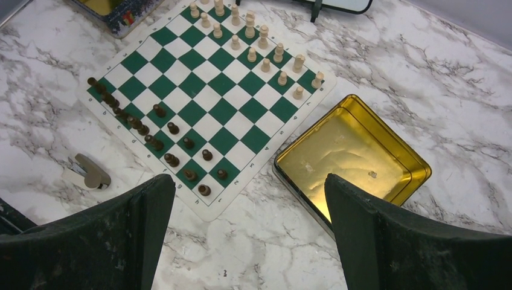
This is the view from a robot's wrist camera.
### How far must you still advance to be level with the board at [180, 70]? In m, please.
The approach-axis offset between the TCP and the board at [180, 70] is 0.323 m.

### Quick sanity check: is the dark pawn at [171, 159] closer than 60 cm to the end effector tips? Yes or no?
Yes

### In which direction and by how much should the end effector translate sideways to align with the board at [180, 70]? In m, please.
The TCP must translate sideways to align with the board at [180, 70], by 0.132 m to the left.

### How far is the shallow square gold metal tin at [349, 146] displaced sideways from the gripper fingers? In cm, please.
Laterally, the shallow square gold metal tin at [349, 146] lies away from the gripper tips by 15.9 cm to the right.

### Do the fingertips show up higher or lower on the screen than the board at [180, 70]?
In the image, the fingertips appear lower than the board at [180, 70].

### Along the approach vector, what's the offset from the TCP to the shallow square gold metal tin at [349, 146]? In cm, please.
Projected onto the approach axis, the distance from the fingertips to the shallow square gold metal tin at [349, 146] comes to 20.0 cm.

